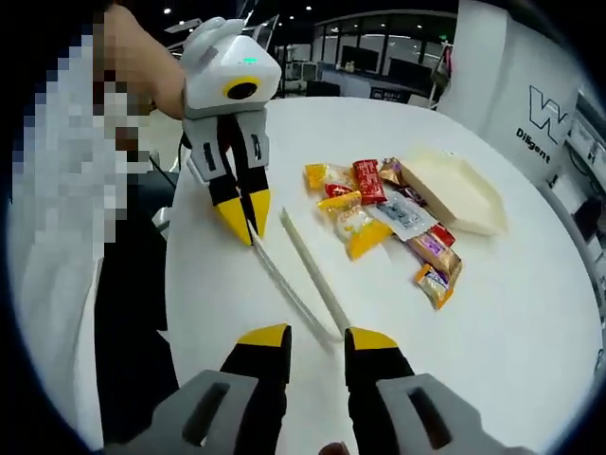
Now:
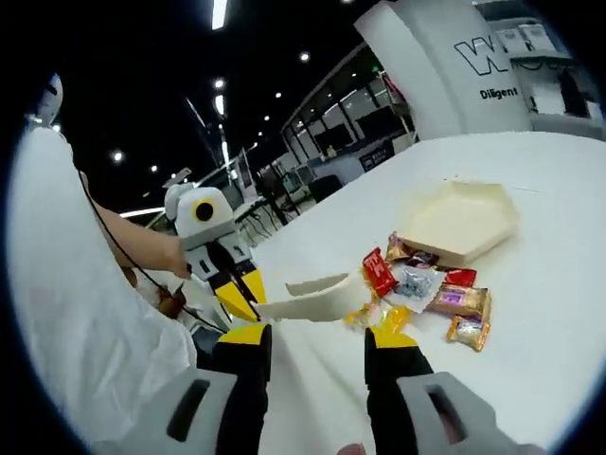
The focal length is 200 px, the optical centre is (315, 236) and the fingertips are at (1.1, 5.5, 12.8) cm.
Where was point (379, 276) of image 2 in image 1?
[369, 184]
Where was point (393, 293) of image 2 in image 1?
[376, 207]
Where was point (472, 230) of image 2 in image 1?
[462, 207]
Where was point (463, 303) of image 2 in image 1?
[440, 257]
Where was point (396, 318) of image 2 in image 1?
[375, 232]
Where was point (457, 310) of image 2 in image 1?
[432, 260]
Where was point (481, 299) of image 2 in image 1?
[454, 264]
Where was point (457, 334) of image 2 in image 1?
[426, 281]
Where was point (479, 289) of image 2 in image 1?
[455, 255]
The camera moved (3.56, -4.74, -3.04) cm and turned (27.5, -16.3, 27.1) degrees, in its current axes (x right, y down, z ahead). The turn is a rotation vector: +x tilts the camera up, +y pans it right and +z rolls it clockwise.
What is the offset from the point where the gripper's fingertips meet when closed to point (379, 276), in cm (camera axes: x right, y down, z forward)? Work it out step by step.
In image 1: (369, 184)
Lens distortion: small
Corrected for the turn = (369, 184) rotated by (-27.5, 16.3, -27.1) degrees = (422, 244)
Disparity in x = 422 − 379 = 43 px
Pixels from centre = 422 − 315 = 107 px
Depth = (focal length × move right − pixels from centre × move ahead) ÷ disparity = (200 × 3.56 − 107 × (-3.04)) ÷ 43 = (712 − (-325.28)) ÷ 43 = 1037.28 ÷ 43 = 24.1 cm
Right of the camera ≈ 8.1 cm
Down from the camera ≈ 5.1 cm
Offset = (right, down, depth) − fingertips = (8.1, 5.1, 24.1) − (1.1, 5.5, 12.8) = (7.0, -0.4, 11.3) cm
Would closing now pinch that exact spot? no
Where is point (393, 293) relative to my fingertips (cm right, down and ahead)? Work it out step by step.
In image 1: (376, 207)
Lens distortion: too large to triangulate
Depth by eye ≈ 23.0 cm
Right of the camera ≈ 9.8 cm
Down from the camera ≈ 7.1 cm
Offset = (right, down, depth) − fingertips = (9.8, 7.1, 23.0) − (1.1, 5.5, 12.8) = (8.7, 1.6, 10.2) cm
Would closing now pinch that exact spot? no
